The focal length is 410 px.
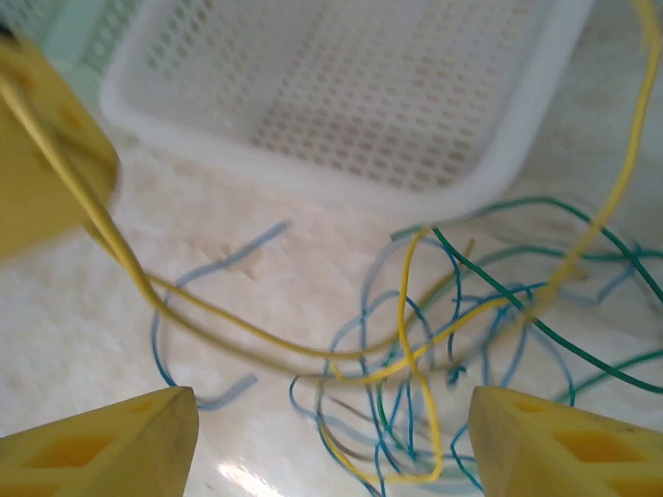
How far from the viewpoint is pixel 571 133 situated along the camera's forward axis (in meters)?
0.247

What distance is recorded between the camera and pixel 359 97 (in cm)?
30.6

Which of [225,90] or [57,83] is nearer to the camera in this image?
[57,83]

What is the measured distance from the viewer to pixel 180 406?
0.085 meters

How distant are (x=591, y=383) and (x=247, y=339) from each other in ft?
0.694

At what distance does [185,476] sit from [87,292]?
1.108ft

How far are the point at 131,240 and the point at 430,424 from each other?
29.3 centimetres

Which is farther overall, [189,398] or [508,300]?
[508,300]

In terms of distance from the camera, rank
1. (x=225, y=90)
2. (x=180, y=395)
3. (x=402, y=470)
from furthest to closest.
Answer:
(x=225, y=90)
(x=402, y=470)
(x=180, y=395)

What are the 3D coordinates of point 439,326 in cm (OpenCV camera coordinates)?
(6.5, 4.4, 24.5)

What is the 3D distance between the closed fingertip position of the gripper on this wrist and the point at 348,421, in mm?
170

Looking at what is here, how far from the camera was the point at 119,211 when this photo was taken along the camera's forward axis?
1.251 feet

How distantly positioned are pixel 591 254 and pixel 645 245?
2.6cm

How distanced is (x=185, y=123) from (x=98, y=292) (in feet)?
0.578

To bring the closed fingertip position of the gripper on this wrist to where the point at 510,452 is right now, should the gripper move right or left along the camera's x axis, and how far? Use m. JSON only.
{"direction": "right", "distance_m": 0.032}

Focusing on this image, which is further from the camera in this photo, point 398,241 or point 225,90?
point 225,90

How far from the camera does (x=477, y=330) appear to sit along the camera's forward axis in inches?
9.30

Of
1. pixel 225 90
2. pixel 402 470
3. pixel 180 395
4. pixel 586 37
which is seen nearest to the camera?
pixel 180 395

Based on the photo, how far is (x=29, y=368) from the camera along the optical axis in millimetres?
368

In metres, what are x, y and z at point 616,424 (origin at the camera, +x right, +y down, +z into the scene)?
(0.050, 0.030, 0.071)

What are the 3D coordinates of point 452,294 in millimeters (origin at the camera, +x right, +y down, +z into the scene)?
(73, 25, 247)

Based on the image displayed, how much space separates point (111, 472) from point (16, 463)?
1.5cm

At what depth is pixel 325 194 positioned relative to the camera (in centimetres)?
17.7

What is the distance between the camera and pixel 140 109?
0.259 m

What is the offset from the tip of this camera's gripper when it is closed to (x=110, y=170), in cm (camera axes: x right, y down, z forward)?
(-5.4, -5.5, 0.3)

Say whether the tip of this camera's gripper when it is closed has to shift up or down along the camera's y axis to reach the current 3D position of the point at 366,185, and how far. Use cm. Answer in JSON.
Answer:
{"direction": "up", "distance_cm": 6.3}

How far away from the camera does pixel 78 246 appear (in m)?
0.390
